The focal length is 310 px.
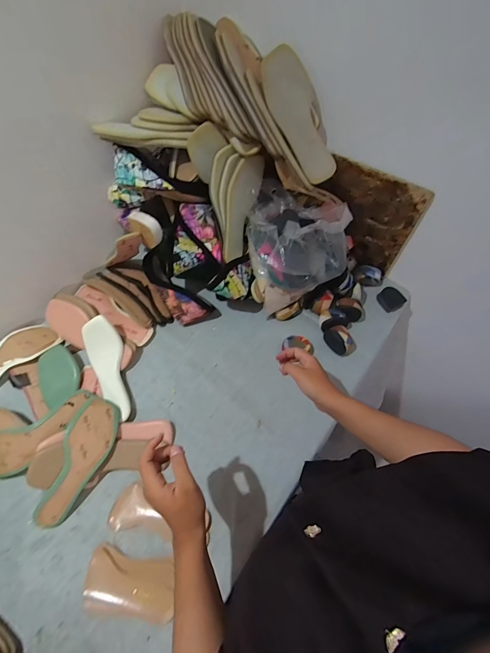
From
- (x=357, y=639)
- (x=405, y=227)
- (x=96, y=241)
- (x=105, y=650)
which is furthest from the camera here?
(x=96, y=241)

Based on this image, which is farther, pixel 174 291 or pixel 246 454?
pixel 174 291

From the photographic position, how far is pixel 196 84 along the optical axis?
570 mm

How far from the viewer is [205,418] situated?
0.656 metres

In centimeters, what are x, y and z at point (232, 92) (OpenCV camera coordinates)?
(-2.1, -40.7, 54.4)

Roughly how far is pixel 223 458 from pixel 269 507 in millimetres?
119

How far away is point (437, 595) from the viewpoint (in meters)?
0.193

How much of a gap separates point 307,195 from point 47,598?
0.860m

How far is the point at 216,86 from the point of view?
21.63 inches

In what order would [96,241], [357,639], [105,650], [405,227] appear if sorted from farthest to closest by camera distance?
[96,241]
[405,227]
[105,650]
[357,639]

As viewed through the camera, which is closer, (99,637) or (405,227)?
(99,637)

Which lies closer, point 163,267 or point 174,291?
point 174,291

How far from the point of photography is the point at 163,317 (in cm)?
74.6

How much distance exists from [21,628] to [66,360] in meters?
0.450

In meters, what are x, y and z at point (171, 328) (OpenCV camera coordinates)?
(-0.180, 0.006, 0.765)

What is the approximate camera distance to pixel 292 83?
556 mm

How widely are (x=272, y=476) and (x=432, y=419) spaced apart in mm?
801

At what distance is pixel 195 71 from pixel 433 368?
1.027 m

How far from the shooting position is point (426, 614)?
18.6 cm

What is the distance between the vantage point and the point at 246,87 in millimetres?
548

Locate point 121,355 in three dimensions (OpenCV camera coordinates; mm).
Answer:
(-272, 63, 690)

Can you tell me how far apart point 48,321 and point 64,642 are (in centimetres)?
59.1

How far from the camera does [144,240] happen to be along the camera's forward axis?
2.278 ft
